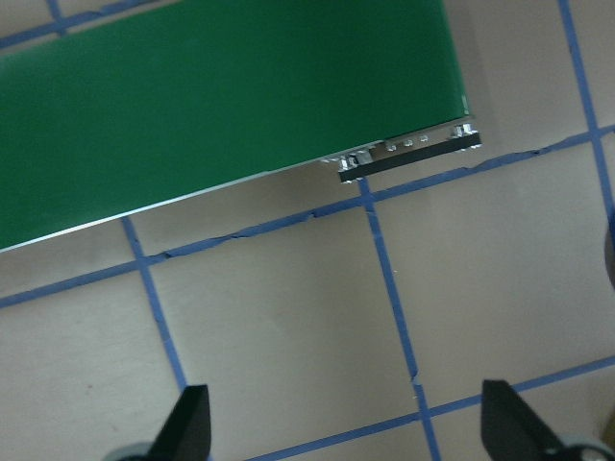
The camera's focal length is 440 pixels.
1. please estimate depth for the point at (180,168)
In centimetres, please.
That's 37.4 cm.
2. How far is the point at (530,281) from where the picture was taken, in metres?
That's 0.466 m.
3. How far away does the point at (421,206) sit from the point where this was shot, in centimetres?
I'd estimate 45.4 cm.
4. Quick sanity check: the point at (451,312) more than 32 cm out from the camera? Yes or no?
Yes.
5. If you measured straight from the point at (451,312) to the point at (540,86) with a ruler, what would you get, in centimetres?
That's roughly 24.6 cm.
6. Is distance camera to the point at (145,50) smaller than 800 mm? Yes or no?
Yes.
